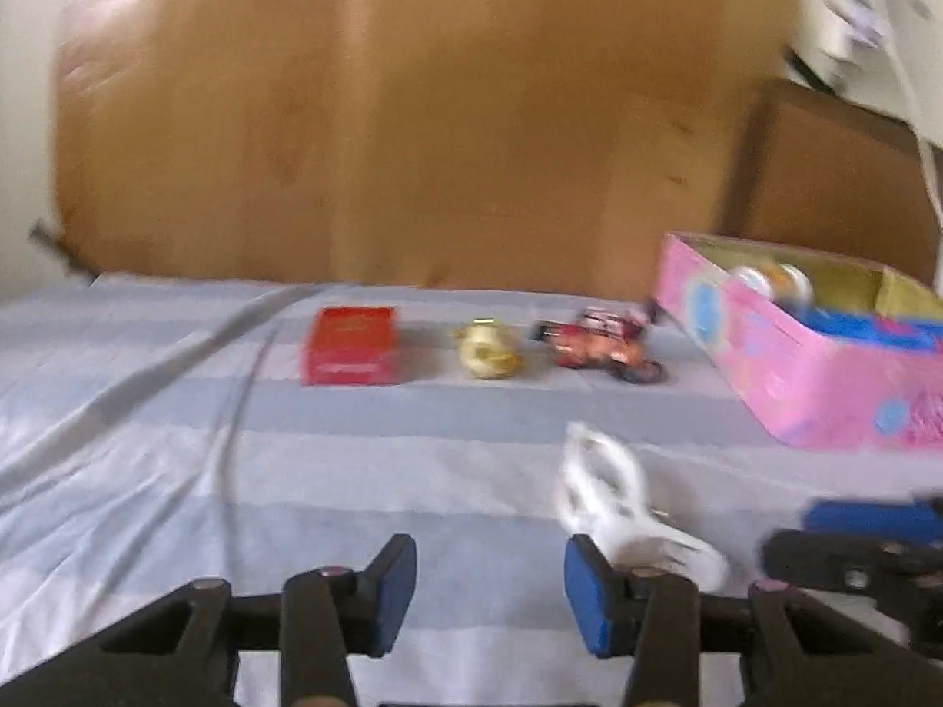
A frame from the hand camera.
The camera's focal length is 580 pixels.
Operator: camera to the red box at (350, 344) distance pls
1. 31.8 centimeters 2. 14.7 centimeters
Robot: 1. 31.8 centimeters
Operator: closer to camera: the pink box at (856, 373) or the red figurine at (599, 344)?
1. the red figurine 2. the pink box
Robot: 2. the pink box
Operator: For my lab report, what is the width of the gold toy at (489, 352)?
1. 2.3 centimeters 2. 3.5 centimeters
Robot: 2. 3.5 centimeters
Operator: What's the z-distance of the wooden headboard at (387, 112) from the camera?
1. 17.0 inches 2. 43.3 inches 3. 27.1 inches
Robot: 1. 17.0 inches
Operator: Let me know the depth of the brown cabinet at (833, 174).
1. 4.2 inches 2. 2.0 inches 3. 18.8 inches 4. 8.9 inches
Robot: 3. 18.8 inches
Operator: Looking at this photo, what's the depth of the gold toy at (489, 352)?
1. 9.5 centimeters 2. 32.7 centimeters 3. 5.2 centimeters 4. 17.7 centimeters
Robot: 2. 32.7 centimeters
